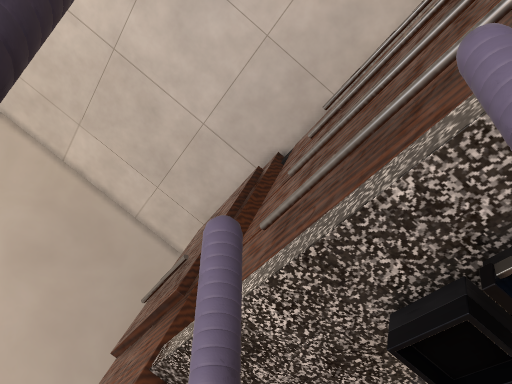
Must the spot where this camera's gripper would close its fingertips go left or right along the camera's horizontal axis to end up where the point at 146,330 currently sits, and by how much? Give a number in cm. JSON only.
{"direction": "left", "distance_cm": 29.6}

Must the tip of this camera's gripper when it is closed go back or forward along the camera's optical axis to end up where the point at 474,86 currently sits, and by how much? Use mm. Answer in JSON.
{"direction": "back", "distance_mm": 26}

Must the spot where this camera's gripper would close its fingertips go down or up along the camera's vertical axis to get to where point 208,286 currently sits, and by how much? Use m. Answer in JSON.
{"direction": "down", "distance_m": 0.067}

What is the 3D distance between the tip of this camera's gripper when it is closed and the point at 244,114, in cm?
138.0

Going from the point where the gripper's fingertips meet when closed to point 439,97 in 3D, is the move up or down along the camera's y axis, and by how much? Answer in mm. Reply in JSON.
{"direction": "up", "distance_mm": 85}

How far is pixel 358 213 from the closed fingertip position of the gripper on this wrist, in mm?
345

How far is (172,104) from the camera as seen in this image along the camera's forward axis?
1571 mm

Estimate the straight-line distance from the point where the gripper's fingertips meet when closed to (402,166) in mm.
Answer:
334

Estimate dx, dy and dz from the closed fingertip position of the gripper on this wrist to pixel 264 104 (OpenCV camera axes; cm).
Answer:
(2.7, -27.2, 131.1)

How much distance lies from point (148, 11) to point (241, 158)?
0.60 metres

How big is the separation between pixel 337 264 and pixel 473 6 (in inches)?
19.98

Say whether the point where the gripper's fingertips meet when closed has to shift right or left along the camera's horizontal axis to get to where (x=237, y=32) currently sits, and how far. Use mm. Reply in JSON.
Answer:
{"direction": "left", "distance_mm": 62}

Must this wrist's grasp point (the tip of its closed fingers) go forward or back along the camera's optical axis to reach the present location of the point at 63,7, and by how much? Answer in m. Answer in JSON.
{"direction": "back", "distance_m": 0.056}

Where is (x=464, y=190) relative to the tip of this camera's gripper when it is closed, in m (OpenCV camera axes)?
(0.201, 0.031, 0.269)

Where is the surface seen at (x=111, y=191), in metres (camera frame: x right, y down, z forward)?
(-0.672, -0.002, 1.934)

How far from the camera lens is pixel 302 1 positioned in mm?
1232

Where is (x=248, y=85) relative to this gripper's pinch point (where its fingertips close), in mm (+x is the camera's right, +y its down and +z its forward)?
(-28, -333, 1292)

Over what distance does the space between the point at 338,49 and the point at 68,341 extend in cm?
136.1

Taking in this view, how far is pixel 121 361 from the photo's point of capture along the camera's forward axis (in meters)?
1.14

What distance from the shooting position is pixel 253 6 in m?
1.28
